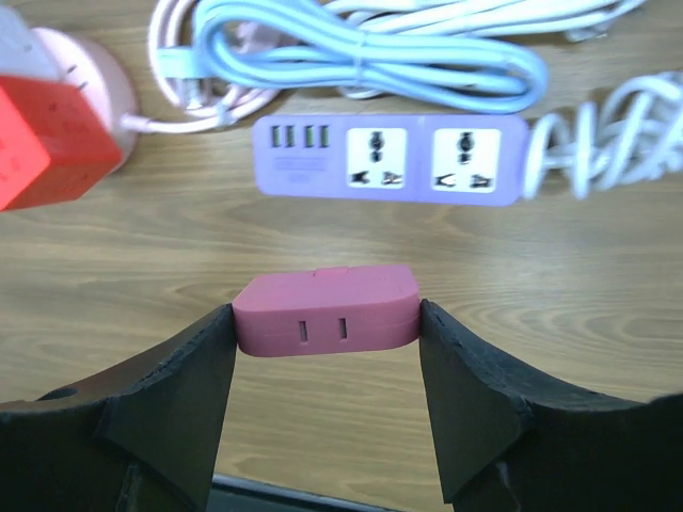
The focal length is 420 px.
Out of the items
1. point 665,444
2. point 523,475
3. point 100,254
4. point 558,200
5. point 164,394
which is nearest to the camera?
point 665,444

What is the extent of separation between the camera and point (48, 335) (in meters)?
0.391

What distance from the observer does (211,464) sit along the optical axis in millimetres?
119

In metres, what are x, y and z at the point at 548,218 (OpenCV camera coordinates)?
(0.129, -0.026, 0.263)

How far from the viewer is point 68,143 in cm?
24.8

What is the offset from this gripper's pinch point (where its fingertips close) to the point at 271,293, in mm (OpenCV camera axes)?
(-21, -7, 2)

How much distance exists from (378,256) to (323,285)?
14.3 cm

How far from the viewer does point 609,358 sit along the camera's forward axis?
0.280 metres

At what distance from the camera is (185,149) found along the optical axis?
0.306 m

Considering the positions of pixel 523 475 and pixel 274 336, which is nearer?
pixel 523 475

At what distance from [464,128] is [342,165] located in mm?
72

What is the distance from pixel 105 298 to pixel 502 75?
34.8cm

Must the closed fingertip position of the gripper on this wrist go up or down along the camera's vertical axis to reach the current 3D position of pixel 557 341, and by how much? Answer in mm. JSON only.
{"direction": "down", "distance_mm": 37}

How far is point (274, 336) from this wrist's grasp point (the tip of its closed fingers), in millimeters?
21

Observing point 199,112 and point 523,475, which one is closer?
point 523,475

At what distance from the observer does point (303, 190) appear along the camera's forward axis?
262 mm

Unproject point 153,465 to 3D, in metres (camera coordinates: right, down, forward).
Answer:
(-0.038, 0.041, 0.083)

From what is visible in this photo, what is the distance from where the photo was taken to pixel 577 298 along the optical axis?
27.3cm

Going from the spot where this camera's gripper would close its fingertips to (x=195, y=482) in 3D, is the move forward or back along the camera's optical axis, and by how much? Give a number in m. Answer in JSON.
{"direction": "back", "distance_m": 0.043}

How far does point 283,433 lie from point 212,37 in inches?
11.90

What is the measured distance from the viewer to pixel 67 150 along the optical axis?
0.804ft

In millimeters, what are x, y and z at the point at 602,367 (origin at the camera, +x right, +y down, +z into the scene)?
(175, 73, 283)

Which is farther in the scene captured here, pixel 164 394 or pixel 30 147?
pixel 30 147

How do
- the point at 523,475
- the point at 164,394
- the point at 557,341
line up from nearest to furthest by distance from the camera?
the point at 523,475
the point at 164,394
the point at 557,341

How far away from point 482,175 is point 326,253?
0.123m

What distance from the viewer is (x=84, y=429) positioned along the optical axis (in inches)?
2.48

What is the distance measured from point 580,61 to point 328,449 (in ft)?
1.090
